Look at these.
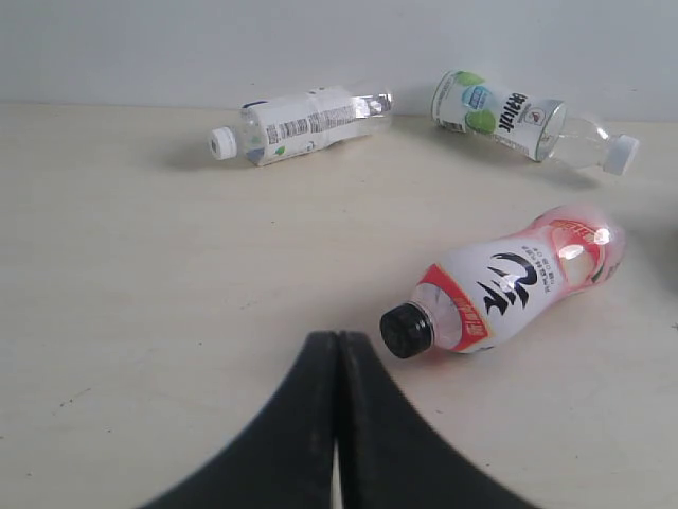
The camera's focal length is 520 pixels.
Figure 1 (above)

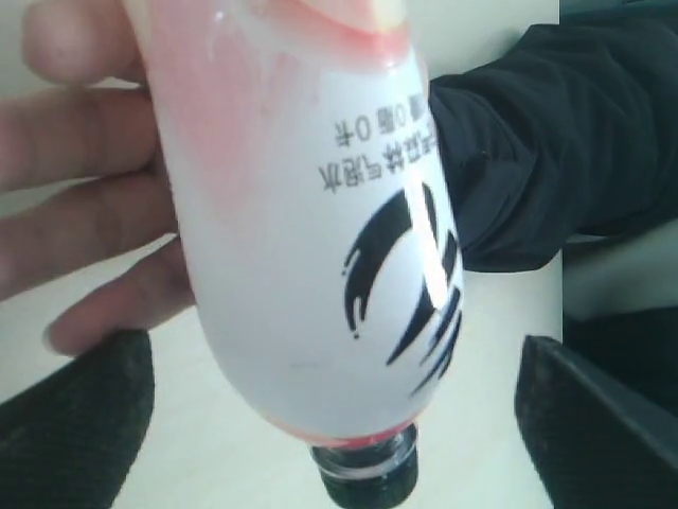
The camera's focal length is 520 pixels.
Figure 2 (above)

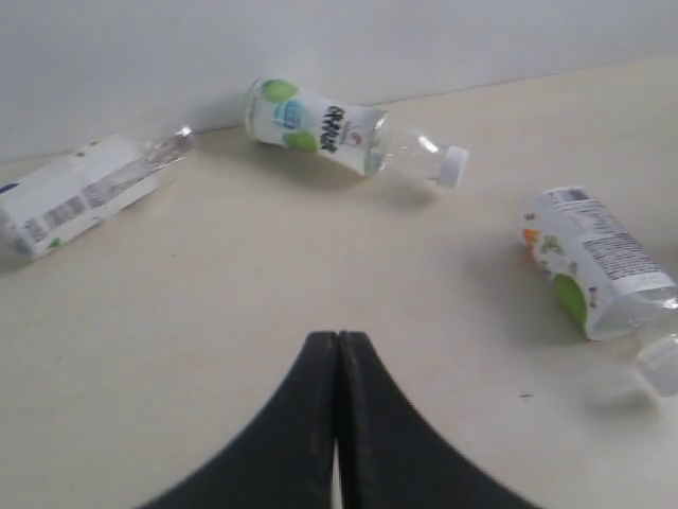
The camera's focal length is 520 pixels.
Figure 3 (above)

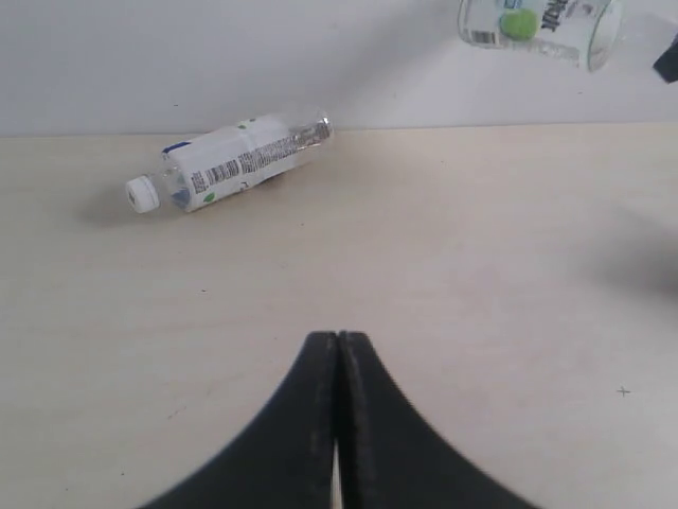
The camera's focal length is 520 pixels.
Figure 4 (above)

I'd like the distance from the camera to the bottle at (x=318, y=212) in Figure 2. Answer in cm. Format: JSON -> {"answer_cm": 8.1}
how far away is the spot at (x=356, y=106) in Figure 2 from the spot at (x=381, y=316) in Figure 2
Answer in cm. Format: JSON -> {"answer_cm": 3.5}
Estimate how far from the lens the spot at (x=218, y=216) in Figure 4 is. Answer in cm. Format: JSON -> {"answer_cm": 50.0}
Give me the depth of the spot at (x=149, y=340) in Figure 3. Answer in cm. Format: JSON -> {"answer_cm": 38.8}
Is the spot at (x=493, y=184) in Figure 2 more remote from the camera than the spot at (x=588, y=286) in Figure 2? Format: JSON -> {"answer": false}
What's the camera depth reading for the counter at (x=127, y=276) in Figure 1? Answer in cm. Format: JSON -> {"answer_cm": 39.7}
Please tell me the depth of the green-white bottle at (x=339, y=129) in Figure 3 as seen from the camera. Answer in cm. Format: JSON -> {"answer_cm": 50.2}
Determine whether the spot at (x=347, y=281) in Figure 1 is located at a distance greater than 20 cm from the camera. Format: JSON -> {"answer": true}
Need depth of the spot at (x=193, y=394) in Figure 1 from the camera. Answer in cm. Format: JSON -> {"answer_cm": 31.6}
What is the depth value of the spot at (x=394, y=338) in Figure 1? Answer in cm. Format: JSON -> {"answer_cm": 31.7}
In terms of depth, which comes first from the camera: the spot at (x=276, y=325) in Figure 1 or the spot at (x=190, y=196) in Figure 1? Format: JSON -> {"answer": "spot at (x=276, y=325) in Figure 1"}
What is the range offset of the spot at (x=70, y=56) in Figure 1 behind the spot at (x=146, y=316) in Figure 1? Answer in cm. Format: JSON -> {"answer_cm": 24.0}
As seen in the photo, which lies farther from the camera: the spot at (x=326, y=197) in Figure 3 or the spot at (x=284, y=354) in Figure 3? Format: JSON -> {"answer": "spot at (x=326, y=197) in Figure 3"}
